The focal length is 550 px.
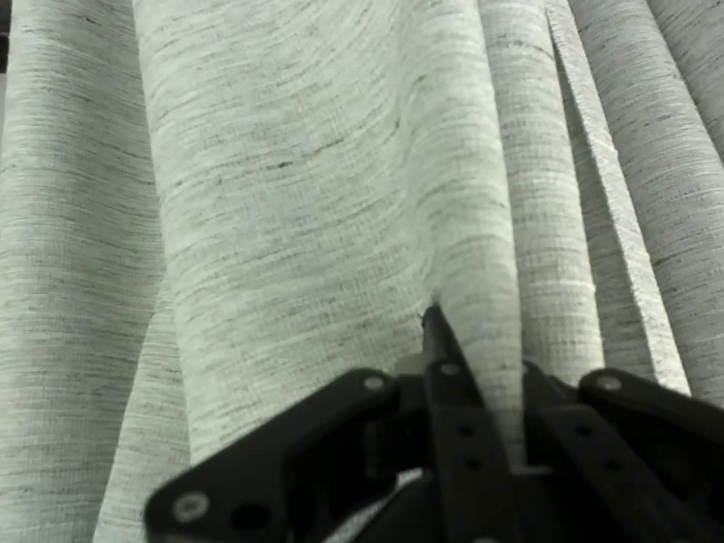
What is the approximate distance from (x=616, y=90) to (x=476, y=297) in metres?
0.280

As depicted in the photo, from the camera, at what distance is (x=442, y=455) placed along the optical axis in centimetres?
9.2

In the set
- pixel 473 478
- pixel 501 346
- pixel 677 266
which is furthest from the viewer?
pixel 677 266

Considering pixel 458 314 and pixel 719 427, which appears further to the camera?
pixel 458 314

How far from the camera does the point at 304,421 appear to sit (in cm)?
10.7

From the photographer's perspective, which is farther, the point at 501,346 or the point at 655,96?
the point at 655,96

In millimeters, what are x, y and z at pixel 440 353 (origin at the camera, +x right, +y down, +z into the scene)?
(19, 20, 138)

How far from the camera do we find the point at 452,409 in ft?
0.343

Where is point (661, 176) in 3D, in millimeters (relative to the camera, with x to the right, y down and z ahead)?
(174, -55, 328)

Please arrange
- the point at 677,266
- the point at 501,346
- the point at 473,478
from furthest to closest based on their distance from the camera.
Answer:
the point at 677,266
the point at 501,346
the point at 473,478

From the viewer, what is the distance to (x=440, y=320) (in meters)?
0.153

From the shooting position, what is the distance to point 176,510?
8.4 centimetres

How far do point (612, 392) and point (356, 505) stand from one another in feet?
0.193

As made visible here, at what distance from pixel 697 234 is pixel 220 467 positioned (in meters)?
0.306

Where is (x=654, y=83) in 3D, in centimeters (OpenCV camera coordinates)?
(17.9, -11.5, 34.4)

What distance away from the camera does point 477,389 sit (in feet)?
0.393

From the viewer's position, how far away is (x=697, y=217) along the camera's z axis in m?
0.314

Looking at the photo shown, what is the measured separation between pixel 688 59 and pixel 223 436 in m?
0.383

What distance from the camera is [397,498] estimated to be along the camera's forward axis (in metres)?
0.092

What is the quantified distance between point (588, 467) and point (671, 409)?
0.035m

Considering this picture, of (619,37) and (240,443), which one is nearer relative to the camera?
(240,443)

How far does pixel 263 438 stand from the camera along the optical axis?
102 millimetres

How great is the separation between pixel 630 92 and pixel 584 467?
32.4 cm
